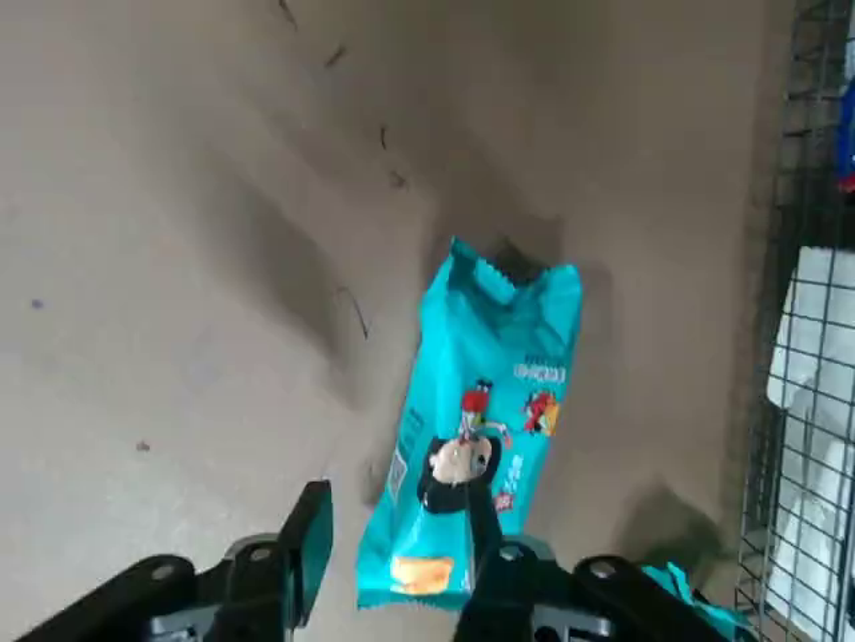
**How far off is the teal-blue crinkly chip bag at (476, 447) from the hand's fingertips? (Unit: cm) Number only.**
3

